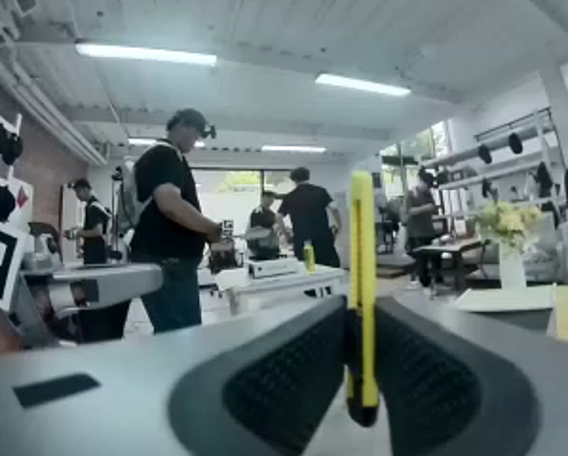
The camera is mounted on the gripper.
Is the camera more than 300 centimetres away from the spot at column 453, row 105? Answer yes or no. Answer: yes
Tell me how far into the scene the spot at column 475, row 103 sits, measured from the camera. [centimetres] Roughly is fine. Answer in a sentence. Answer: The spot at column 475, row 103 appears at a camera distance of 338 centimetres.
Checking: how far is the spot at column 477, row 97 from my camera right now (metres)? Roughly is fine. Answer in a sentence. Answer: The camera is separated from the spot at column 477, row 97 by 3.30 metres.
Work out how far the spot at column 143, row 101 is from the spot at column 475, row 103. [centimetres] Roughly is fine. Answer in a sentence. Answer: Going straight from the spot at column 143, row 101 to the spot at column 475, row 103 covers 511 centimetres.
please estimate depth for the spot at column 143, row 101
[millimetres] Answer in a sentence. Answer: From where the picture was taken, the spot at column 143, row 101 is about 3959 millimetres away.
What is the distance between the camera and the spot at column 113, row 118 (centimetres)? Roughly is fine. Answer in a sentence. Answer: Seen from the camera, the spot at column 113, row 118 lies at a depth of 407 centimetres.
